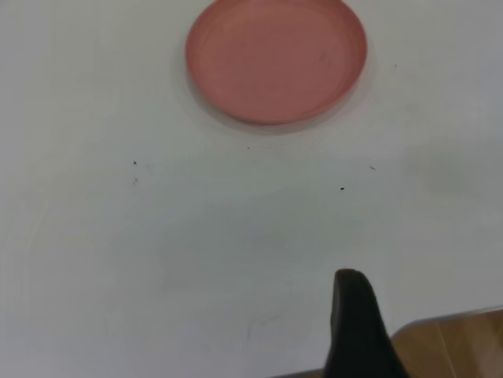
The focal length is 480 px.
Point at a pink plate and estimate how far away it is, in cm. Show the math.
Location: (269, 61)
Edge pixels: (186, 61), (364, 61)
Span in pixels = 364 - 186 = 178 px
True span: about 19.4 cm
Depth = focal length * true span / span in pixels = 480 * 19.4 / 178 = 52.3 cm
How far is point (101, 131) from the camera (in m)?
0.514
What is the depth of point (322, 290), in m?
0.426
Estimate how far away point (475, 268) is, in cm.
42.9
